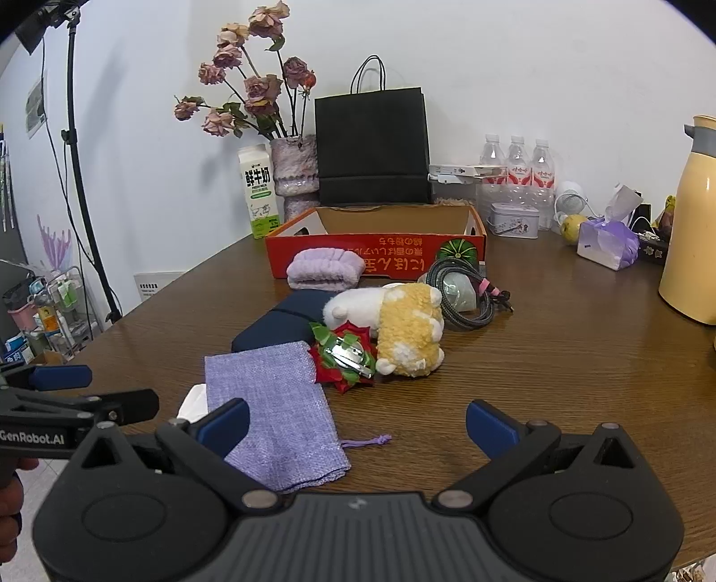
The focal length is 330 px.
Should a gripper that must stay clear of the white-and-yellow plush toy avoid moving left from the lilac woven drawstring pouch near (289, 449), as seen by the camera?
No
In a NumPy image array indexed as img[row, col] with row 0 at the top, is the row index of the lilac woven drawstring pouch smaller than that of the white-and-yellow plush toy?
No
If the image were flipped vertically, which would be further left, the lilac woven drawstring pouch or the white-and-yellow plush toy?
The lilac woven drawstring pouch
